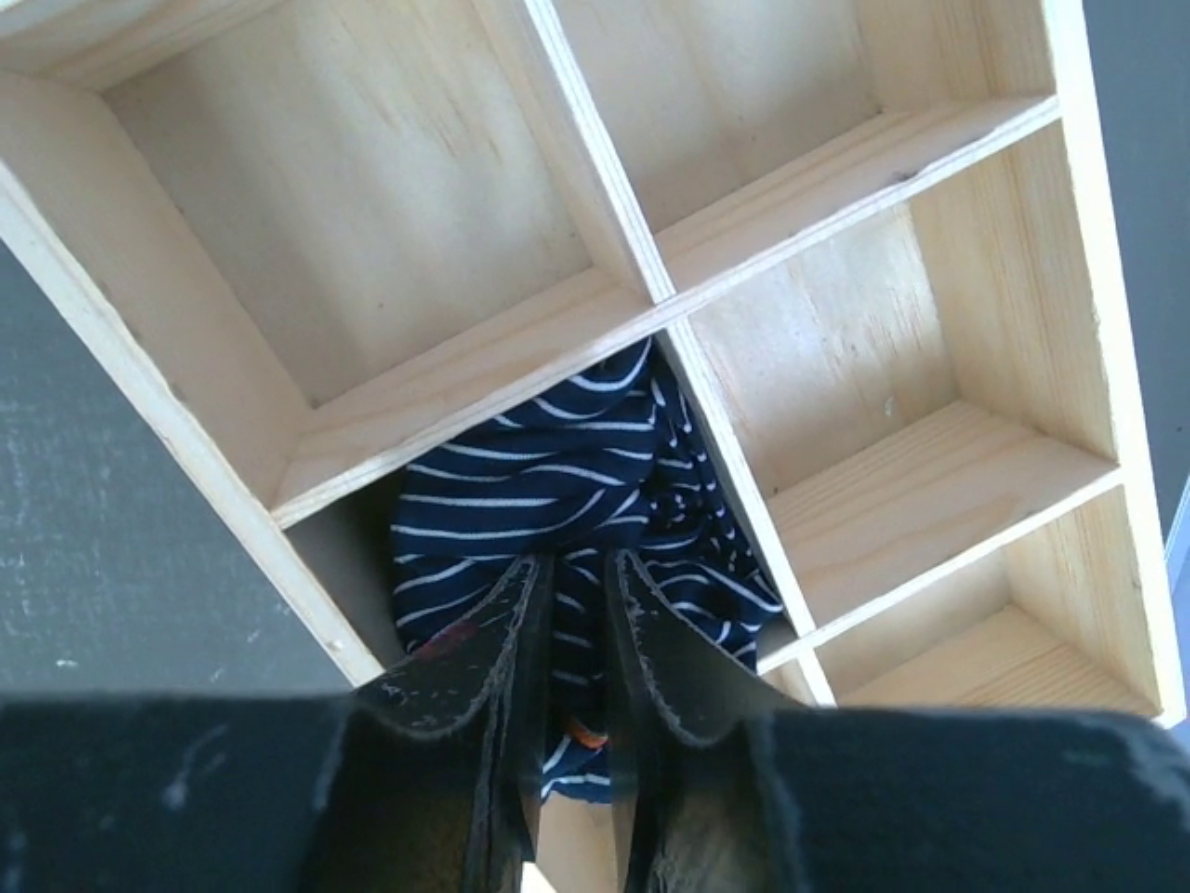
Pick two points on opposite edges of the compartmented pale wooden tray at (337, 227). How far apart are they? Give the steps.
Physical size ≈ 17.6 cm
Edge pixels: (101, 361), (1133, 361)
Apparent size = 1133 − 101 = 1032 px
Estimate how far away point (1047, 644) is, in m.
0.198
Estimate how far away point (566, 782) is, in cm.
14.1
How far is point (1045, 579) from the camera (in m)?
0.196
